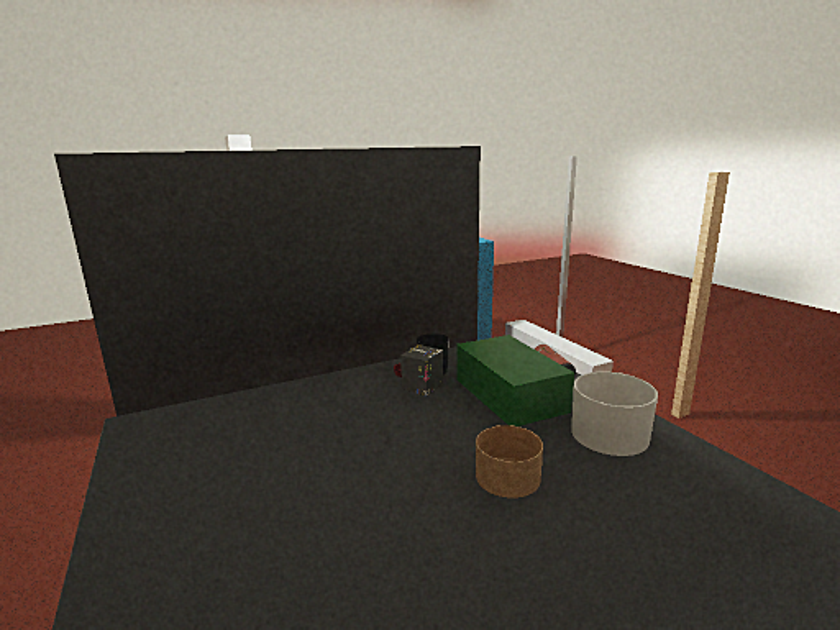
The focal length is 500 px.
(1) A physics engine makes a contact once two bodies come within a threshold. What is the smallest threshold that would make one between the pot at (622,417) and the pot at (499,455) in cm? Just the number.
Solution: 12.5
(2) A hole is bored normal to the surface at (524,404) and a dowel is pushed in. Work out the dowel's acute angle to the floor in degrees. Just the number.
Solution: 0
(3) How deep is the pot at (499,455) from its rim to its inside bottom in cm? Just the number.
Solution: 6.5
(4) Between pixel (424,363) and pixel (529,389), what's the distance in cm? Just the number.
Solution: 24.6
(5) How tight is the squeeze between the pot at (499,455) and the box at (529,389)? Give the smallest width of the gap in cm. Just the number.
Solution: 10.4
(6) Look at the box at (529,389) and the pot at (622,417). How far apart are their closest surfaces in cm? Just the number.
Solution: 2.5
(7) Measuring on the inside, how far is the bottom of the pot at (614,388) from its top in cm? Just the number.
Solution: 9.3
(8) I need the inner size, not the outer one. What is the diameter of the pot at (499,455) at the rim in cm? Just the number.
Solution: 10.7
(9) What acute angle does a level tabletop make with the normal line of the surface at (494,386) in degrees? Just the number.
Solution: 1
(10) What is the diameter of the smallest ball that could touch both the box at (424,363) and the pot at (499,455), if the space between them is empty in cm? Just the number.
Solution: 27.2
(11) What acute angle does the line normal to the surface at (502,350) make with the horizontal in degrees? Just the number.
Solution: 90
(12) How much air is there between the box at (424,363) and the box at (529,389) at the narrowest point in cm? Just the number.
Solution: 4.0
